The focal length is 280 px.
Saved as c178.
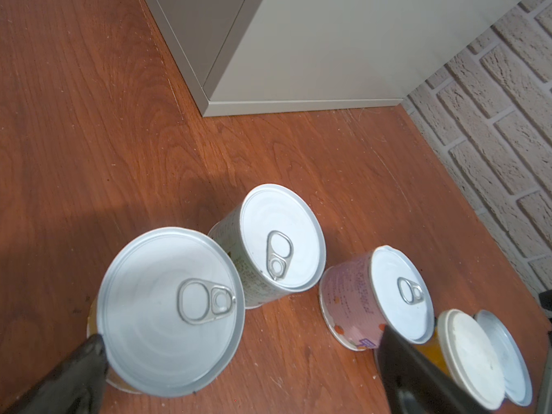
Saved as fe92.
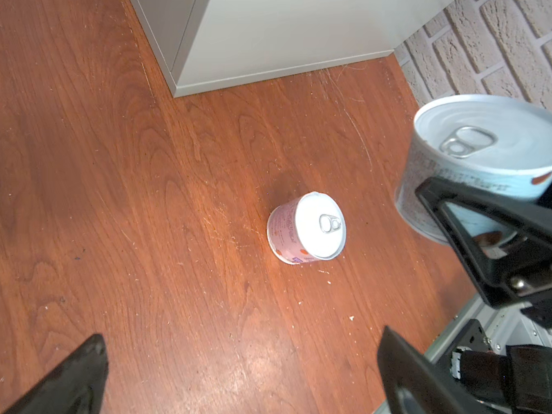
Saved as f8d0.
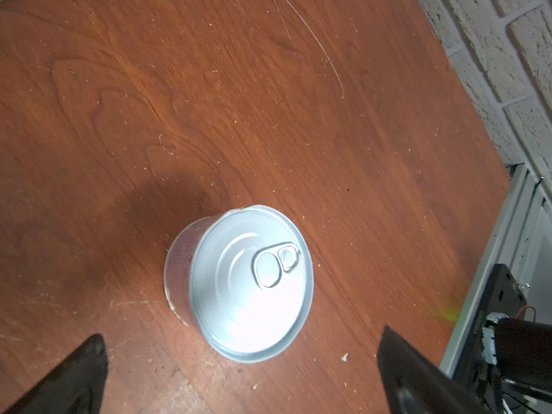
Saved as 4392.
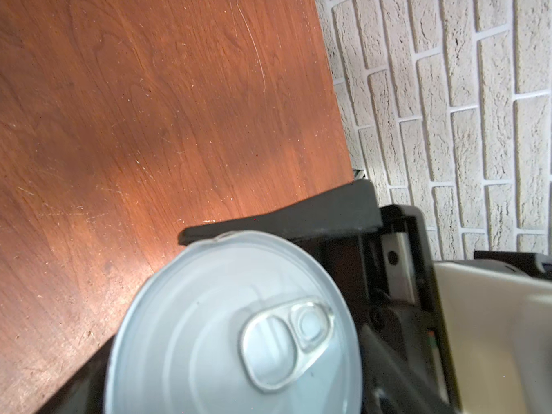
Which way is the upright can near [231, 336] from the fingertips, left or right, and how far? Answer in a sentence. It's 0.3 cm to the left.
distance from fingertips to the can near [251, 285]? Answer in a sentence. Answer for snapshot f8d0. It's 5.4 cm.
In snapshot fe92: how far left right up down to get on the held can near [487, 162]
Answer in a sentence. Jog 13.0 cm to the right and 3.4 cm up.
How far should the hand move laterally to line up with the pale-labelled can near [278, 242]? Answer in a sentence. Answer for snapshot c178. My estimate is 2.7 cm to the right.
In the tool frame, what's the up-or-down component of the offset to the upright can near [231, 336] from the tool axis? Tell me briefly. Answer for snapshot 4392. Looks like 1.8 cm up.
